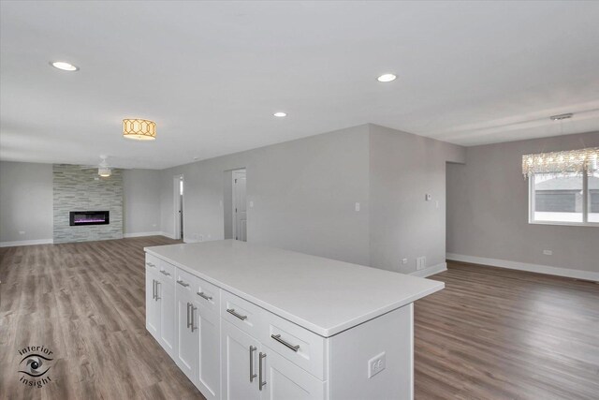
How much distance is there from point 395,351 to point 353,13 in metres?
1.85

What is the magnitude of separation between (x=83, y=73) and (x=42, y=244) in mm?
9241

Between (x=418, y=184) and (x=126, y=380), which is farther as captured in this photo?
(x=418, y=184)

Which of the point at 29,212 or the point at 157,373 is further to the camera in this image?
the point at 29,212

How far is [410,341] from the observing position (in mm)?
1660

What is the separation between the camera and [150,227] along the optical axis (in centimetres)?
1116

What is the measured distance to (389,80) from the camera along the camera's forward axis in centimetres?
273

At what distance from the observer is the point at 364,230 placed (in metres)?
4.31

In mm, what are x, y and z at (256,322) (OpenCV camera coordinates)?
(-216, 622, 1547)

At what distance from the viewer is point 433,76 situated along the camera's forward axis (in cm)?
267

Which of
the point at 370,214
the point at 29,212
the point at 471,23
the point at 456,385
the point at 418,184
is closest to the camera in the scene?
the point at 471,23

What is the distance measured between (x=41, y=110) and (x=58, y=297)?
2514 mm

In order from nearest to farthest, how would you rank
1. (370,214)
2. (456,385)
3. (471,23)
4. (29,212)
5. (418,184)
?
(471,23) < (456,385) < (370,214) < (418,184) < (29,212)

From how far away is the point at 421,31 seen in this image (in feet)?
6.33

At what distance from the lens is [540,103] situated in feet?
11.4

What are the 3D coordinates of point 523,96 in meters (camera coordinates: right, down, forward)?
(2.37, -1.10, 3.23)

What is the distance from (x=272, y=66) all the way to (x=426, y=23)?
113cm

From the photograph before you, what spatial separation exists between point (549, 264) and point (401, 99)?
455 centimetres

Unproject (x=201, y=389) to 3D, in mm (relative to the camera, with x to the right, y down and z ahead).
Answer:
(-671, 1298, 2092)

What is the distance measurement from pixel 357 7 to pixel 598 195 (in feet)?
18.8

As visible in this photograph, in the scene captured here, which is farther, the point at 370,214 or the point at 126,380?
the point at 370,214

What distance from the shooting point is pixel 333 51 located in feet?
7.17

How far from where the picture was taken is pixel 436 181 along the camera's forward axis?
553 cm
